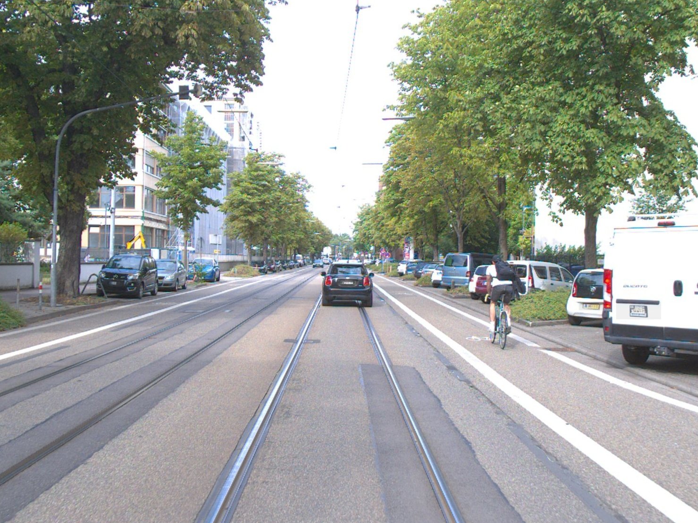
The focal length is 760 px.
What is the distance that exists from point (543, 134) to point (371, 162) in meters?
40.0

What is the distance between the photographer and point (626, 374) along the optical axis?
11.6m

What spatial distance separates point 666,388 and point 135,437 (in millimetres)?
7179

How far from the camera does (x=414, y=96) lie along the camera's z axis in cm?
3473

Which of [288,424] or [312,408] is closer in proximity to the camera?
[288,424]

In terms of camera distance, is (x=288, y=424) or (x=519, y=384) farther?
(x=519, y=384)

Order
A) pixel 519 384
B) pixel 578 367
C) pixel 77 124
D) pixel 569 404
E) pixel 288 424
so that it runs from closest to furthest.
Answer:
1. pixel 288 424
2. pixel 569 404
3. pixel 519 384
4. pixel 578 367
5. pixel 77 124

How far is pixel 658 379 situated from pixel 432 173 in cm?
3709

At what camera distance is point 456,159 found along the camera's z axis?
4045 cm

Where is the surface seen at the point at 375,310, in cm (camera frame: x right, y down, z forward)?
(80, 143, 2337)

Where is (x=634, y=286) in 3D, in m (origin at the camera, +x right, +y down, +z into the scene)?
(4.24, 0.35, 11.45)

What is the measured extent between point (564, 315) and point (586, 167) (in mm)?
3996

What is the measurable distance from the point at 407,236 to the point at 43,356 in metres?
68.9

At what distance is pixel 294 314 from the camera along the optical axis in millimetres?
21021

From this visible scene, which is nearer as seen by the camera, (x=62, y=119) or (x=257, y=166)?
(x=62, y=119)

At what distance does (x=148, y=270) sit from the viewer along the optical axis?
30114 mm

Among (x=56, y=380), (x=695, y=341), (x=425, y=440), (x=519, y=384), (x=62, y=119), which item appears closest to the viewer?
(x=425, y=440)

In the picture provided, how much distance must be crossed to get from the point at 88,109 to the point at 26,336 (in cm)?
1051

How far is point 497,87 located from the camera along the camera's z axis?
24.7 metres

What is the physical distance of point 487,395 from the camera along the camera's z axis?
912 cm

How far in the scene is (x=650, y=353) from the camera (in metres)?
13.6

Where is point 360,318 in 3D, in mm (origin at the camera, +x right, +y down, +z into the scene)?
(289, 1422, 19961)

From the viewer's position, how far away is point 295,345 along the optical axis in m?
13.7
